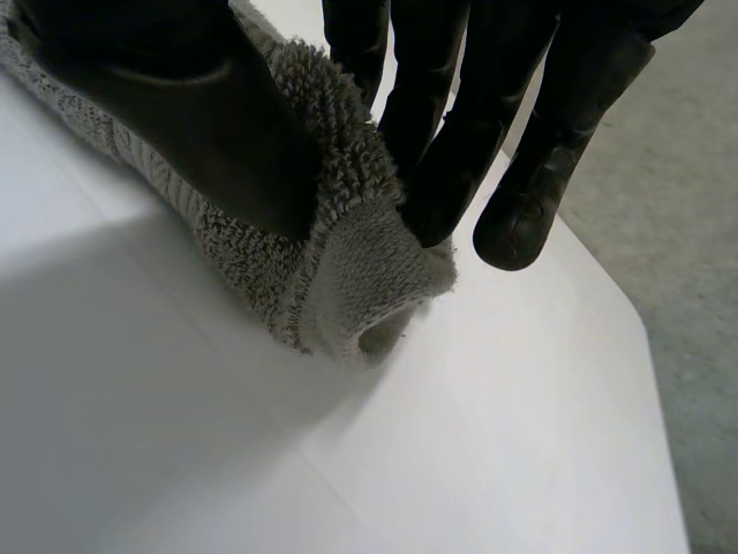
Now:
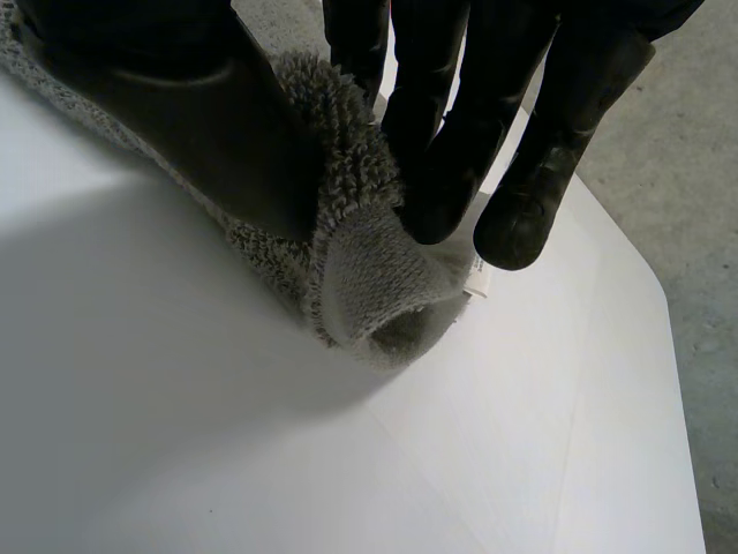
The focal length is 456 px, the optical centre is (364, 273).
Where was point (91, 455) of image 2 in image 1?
out of view
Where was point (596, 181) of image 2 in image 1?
[571, 214]
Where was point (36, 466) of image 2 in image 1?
out of view
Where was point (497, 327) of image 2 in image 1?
[473, 384]
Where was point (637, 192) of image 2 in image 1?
[611, 224]
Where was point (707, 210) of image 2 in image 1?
[679, 241]
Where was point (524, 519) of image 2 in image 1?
out of view
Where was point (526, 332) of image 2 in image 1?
[503, 386]
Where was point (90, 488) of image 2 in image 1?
out of view
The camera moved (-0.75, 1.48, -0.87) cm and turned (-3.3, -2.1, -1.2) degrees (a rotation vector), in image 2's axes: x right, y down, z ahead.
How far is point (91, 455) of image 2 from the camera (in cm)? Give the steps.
In image 1: out of view, so can't triangulate
Depth by eye ≈ 9.5 cm
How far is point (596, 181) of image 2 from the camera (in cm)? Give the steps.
In image 1: (571, 214)
Lens distortion: small
Corrected for the turn = (571, 214) rotated by (3.3, 2.1, 1.2) degrees = (595, 190)
Parallax in y = 190 − 181 = 9 px, too small to triangulate
Depth by eye ≈ 58.3 cm
